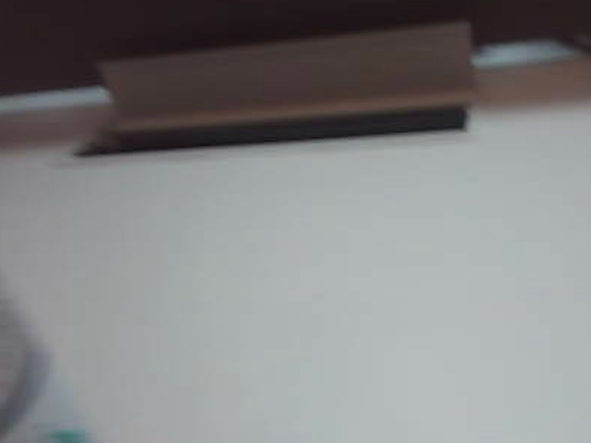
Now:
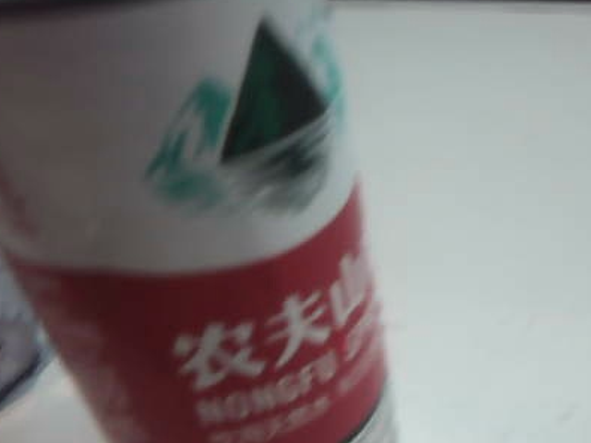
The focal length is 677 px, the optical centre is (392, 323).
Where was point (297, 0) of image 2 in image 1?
[28, 428]
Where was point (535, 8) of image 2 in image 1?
[335, 144]
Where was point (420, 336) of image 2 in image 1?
out of view
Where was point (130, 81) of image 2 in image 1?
out of view
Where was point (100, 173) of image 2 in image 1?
out of view
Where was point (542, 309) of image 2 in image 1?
out of view
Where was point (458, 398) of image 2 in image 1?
out of view
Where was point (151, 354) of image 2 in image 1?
out of view
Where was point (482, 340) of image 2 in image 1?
out of view
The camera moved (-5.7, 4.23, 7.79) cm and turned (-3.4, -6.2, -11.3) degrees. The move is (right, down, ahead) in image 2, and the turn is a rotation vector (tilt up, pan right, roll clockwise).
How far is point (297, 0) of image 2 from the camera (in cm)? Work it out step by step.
Same point in image 1: (28, 428)
Lens distortion: small
Corrected for the turn = (28, 428) rotated by (3.4, 6.2, 11.3) degrees = (110, 321)
Disparity in y = 321 - 0 = 321 px
Pixels from centre = 321 - 323 = -2 px
Depth = (focal length * move down - pixels from centre * move ahead) / disparity = (677 * 4.23 - (-2) * 7.79) / 321 = (2863.71 - (-15.58)) / 321 = 2879.29 / 321 = 9.0 cm
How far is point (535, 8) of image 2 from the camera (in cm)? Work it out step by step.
Same point in image 1: (335, 144)
Lens distortion: small
Corrected for the turn = (335, 144) rotated by (3.4, 6.2, 11.3) degrees = (448, 100)
Disparity in y = 100 - 8 = 92 px
Pixels from centre = 100 - 323 = -223 px
Depth = (focal length * move down - pixels from centre * move ahead) / disparity = (677 * 4.23 - (-223) * 7.79) / 92 = (2863.71 - (-1737.17)) / 92 = 4600.88 / 92 = 50.0 cm
